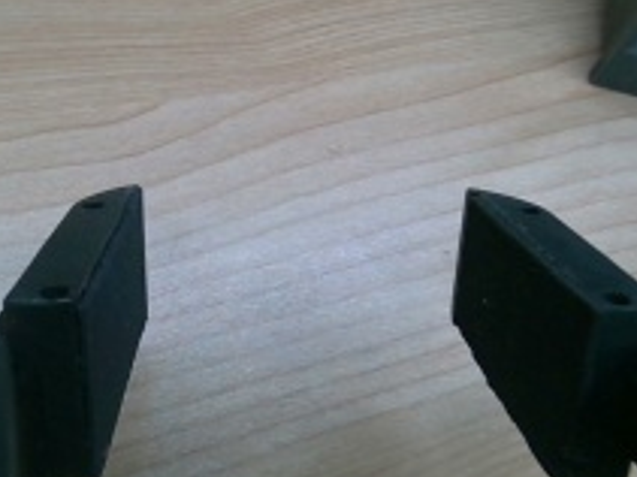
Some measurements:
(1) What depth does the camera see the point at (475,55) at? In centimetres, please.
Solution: 18.2 cm, roughly.
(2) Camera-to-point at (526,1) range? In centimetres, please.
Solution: Roughly 19.8 cm.
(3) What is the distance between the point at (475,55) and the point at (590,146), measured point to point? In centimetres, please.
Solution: 3.8 cm
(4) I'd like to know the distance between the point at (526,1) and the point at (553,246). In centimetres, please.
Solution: Roughly 13.7 cm in a straight line.
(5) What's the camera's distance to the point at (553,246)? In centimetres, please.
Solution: Looks like 8.6 cm.
